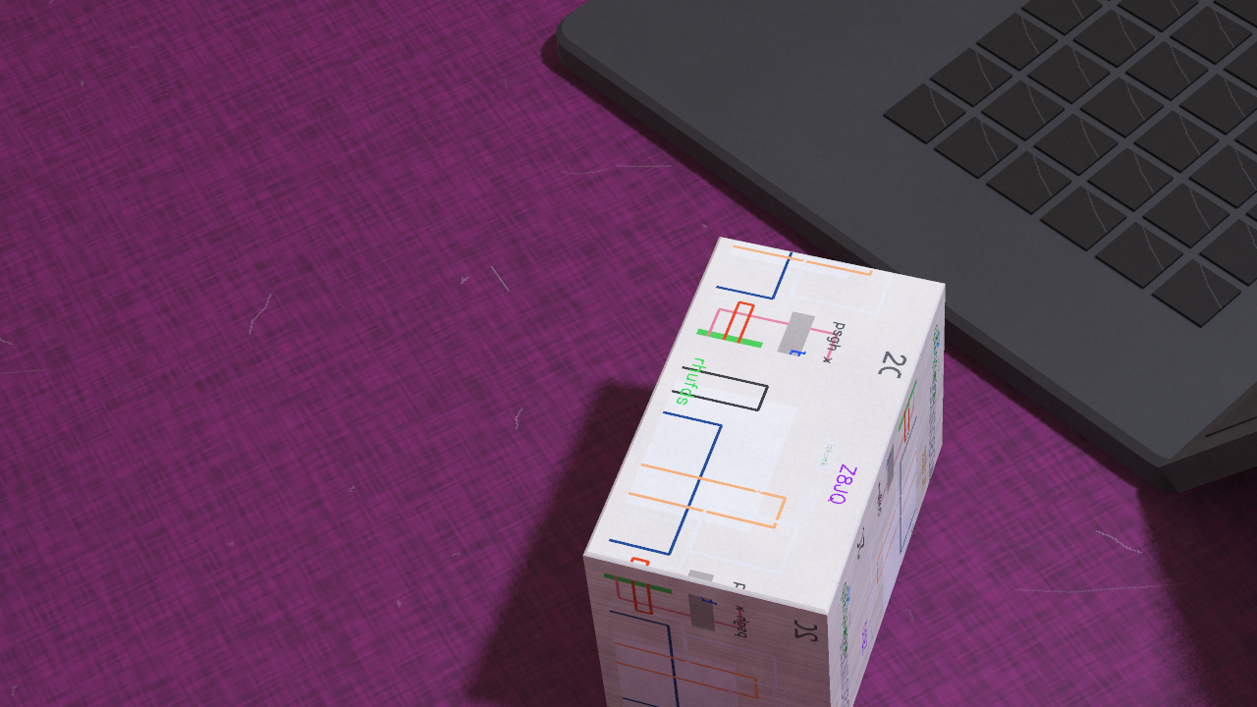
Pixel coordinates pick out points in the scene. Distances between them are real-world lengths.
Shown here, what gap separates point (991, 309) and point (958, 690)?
10.9cm

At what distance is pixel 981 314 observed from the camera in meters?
0.69

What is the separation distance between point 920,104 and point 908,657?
172 mm

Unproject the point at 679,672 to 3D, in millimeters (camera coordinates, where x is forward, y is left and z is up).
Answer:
(613, -12, -73)

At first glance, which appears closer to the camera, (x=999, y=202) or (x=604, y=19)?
(x=999, y=202)

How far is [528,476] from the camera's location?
68.3 cm

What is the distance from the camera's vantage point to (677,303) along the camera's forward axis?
2.348ft

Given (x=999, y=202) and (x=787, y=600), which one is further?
(x=999, y=202)

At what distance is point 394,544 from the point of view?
2.208ft

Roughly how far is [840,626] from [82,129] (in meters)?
0.30

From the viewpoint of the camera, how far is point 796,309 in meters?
0.63

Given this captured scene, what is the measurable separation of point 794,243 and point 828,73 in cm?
5.5

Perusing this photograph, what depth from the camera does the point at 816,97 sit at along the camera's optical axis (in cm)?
74.3

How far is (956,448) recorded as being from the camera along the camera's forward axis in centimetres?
67.8

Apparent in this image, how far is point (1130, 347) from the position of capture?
0.68 metres

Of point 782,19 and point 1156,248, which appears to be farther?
point 782,19

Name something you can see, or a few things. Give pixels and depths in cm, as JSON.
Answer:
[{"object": "box", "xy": [770, 485], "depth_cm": 59.6}]

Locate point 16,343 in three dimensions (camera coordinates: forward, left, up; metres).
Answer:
(0.725, 0.166, 0.003)
